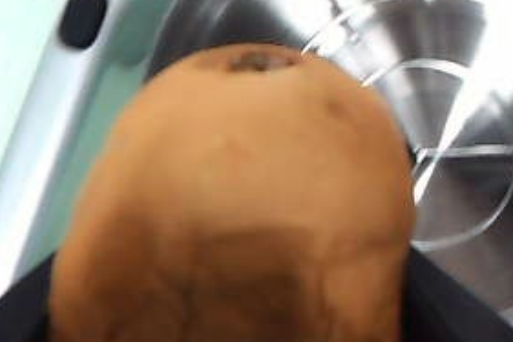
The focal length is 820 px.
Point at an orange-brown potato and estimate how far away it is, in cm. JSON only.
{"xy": [225, 293], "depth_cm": 8.6}
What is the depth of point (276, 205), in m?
0.087
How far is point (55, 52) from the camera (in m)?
0.271
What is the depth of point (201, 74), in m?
0.102
